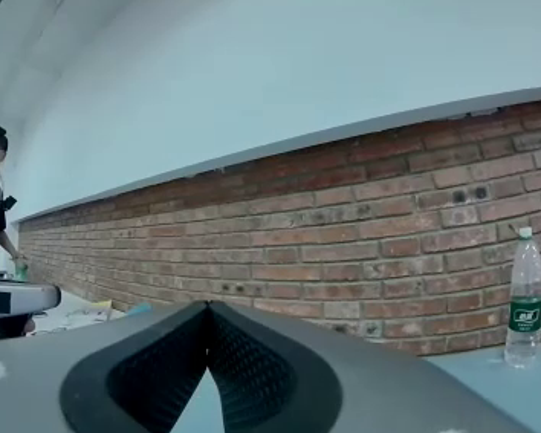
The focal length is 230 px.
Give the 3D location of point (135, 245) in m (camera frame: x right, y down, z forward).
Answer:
(-0.659, 0.156, 1.015)

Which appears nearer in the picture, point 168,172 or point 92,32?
point 168,172

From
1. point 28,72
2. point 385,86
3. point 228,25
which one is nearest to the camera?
point 385,86

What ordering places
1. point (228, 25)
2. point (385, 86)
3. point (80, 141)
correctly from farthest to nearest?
point (80, 141) → point (228, 25) → point (385, 86)

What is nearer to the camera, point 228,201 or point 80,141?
point 228,201

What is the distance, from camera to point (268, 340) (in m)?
0.081

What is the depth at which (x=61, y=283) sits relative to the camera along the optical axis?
1325 millimetres

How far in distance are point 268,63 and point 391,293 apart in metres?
0.786

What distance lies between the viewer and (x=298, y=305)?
72.0cm

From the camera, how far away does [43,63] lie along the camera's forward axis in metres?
1.386

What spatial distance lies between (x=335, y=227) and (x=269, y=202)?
22.5 centimetres

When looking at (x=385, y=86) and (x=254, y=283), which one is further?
(x=254, y=283)

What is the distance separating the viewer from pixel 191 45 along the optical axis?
2.714 ft

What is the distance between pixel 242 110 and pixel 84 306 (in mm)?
1270

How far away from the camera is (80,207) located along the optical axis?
4.226ft

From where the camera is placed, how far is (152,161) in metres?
0.845

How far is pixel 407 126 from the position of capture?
2.109ft

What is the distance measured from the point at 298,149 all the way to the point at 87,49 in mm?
2254

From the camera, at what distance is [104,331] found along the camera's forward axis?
6.8cm

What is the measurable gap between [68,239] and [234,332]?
195.4cm

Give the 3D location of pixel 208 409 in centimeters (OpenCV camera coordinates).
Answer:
(-11.0, 42.3, 42.0)

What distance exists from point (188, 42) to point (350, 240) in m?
1.046

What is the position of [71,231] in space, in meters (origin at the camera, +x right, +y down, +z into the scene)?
(-1.457, 0.145, 1.319)
